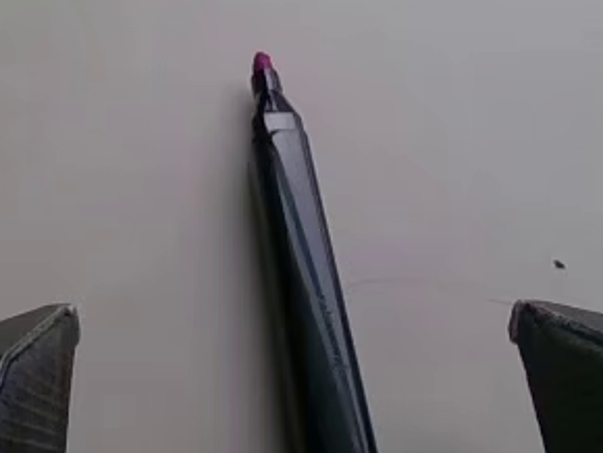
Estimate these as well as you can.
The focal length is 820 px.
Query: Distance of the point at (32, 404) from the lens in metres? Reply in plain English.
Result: The point at (32, 404) appears at a camera distance of 0.077 m.
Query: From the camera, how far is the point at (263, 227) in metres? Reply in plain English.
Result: The estimated depth of the point at (263, 227) from the camera is 0.132 m.
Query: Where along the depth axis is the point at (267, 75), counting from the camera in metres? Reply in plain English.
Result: The point at (267, 75) is at a depth of 0.149 m.
